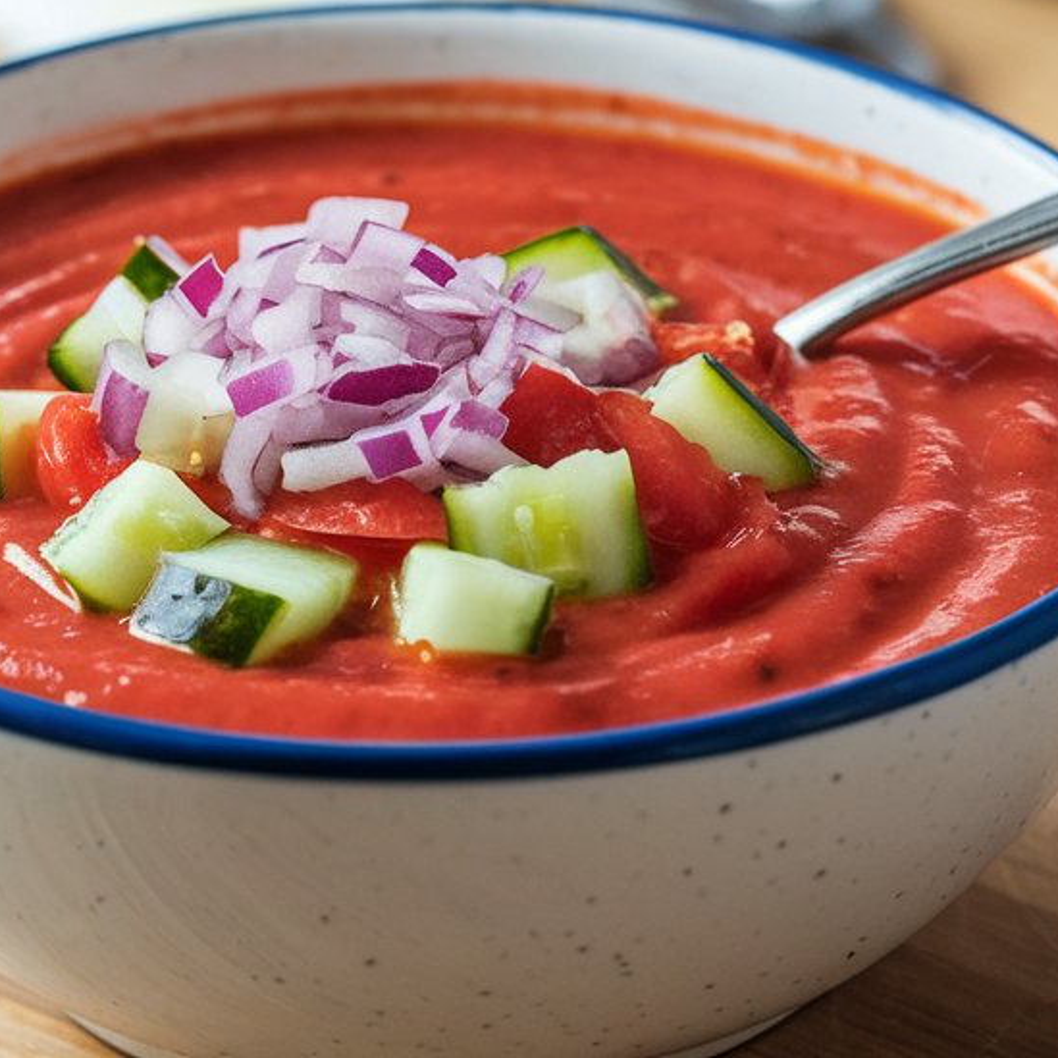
max dimension of the diced tomato piece at column 363, row 511:
17 millimeters.
the diced cucumber cube at column 243, row 598 span:
20 millimeters.
the diced cucumber cube at column 243, row 598 range from camera:
399 millimeters.
